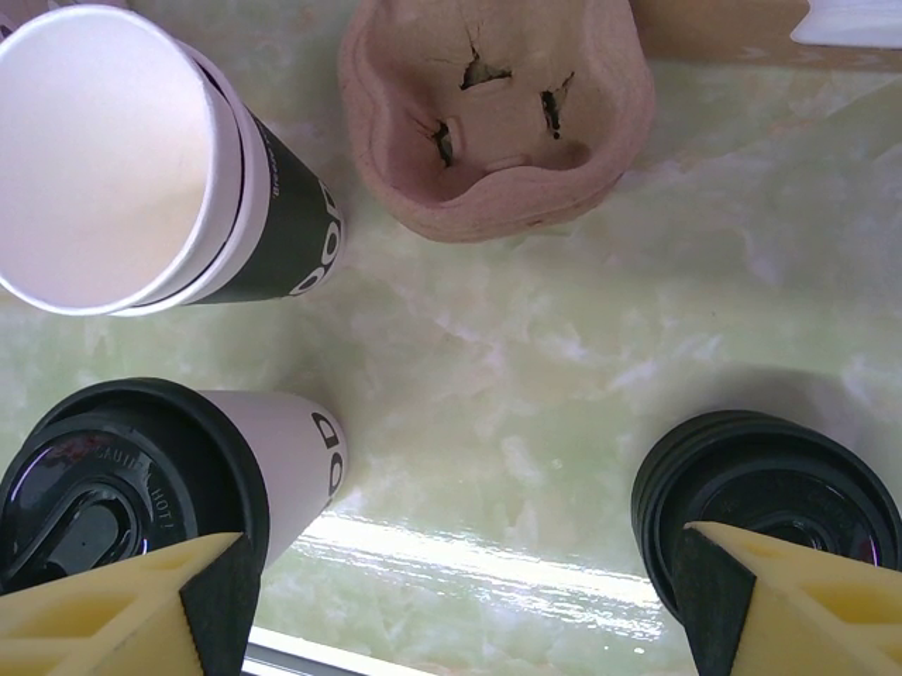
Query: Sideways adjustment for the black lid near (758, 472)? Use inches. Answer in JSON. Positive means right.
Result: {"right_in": 4.1}
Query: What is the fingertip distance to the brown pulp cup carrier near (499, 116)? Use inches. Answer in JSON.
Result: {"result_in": 7.5}
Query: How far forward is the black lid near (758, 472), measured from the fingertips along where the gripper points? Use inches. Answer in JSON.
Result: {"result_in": 3.3}
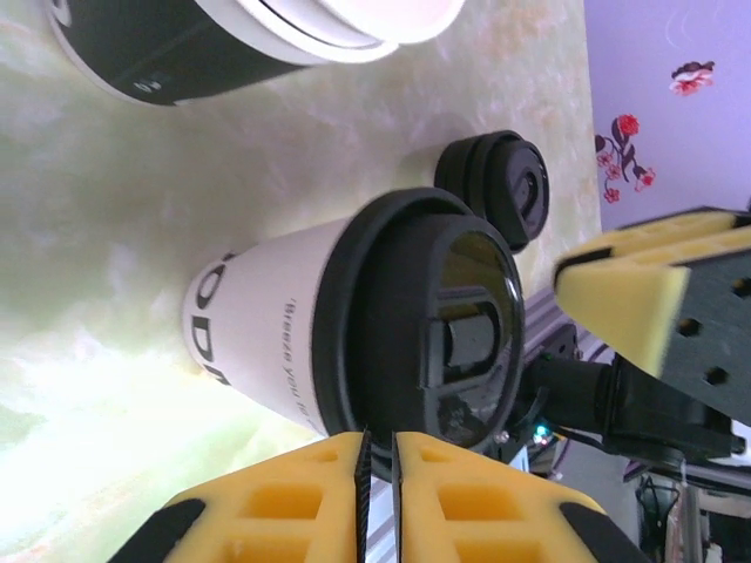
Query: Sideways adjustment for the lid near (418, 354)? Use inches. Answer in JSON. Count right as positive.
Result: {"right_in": 0.4}
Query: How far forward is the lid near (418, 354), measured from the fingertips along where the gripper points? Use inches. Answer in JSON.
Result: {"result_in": 0.8}
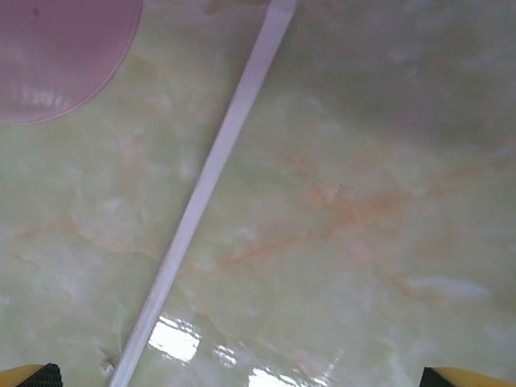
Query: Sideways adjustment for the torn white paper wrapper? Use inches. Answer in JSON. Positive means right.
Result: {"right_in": 0.5}
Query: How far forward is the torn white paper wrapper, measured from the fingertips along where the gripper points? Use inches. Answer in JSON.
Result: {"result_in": 4.0}
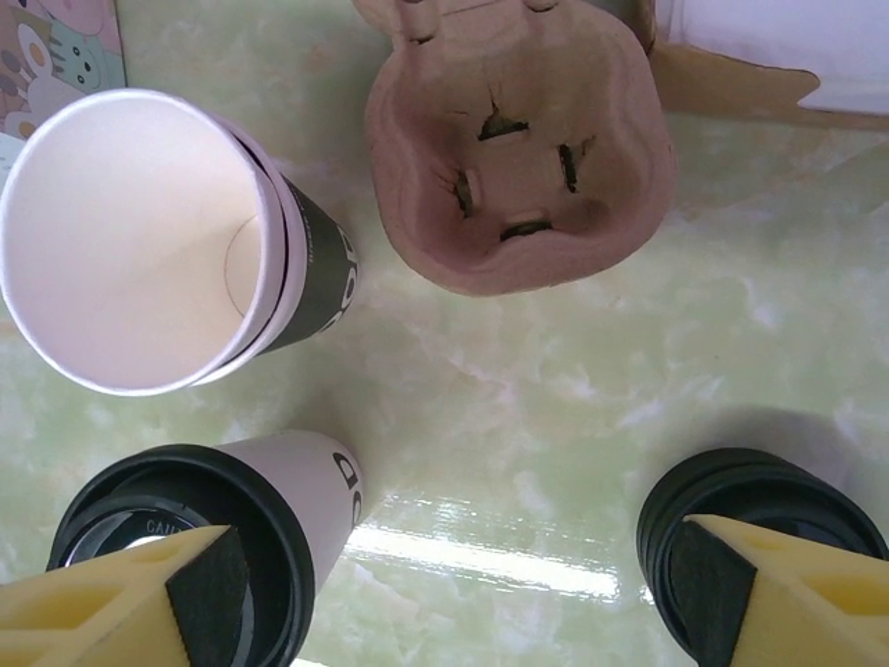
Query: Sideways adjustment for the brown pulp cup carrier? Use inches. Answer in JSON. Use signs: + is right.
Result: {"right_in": 1.2}
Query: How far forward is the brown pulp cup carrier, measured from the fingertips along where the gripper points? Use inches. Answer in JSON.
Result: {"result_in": 6.9}
